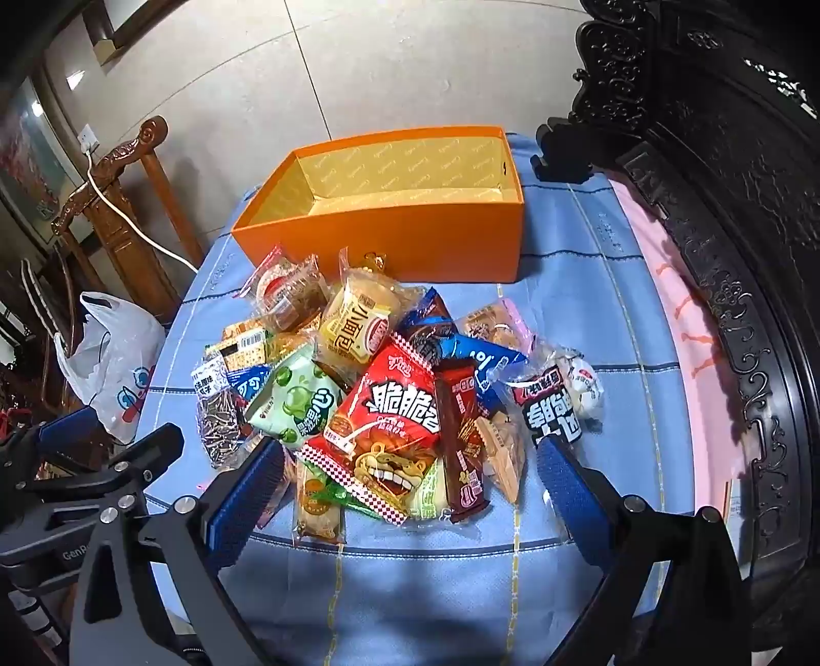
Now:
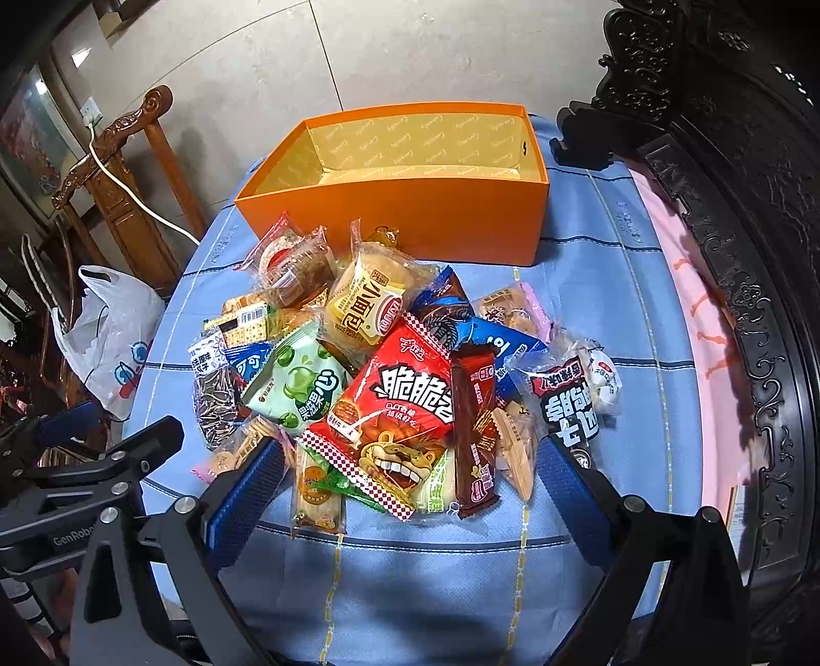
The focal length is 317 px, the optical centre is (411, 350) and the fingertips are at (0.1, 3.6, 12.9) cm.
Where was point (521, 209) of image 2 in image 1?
[500, 229]
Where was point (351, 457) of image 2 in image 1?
[347, 468]
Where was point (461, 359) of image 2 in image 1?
[442, 372]
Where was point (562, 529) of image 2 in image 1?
[556, 531]
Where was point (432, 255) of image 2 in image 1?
[419, 277]
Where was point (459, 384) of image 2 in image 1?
[442, 396]
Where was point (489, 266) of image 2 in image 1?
[473, 285]
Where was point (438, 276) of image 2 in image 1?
[423, 298]
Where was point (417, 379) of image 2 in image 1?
[405, 394]
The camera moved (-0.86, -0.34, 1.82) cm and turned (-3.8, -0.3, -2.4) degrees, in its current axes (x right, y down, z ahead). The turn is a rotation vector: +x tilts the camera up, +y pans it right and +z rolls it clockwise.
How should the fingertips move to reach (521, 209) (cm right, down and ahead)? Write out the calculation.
Match in image 1: (500, 229)
Lens distortion: too large to triangulate
Depth by eye ≈ 26.6 cm
Right of the camera ≈ 10.4 cm
Down from the camera ≈ -13.3 cm
Offset = (right, down, depth) − fingertips = (10.4, -13.3, 26.6) − (0.1, 3.6, 12.9) = (10.3, -16.9, 13.7) cm
Would the fingertips close on that exact spot? no
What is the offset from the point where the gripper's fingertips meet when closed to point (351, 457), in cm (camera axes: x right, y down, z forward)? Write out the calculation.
Match in image 1: (347, 468)
Lens distortion: too large to triangulate
Depth by eye ≈ 20.9 cm
Right of the camera ≈ -4.1 cm
Down from the camera ≈ 7.5 cm
Offset = (right, down, depth) − fingertips = (-4.1, 7.5, 20.9) − (0.1, 3.6, 12.9) = (-4.2, 3.9, 8.0) cm
Would the fingertips close on that exact spot? no
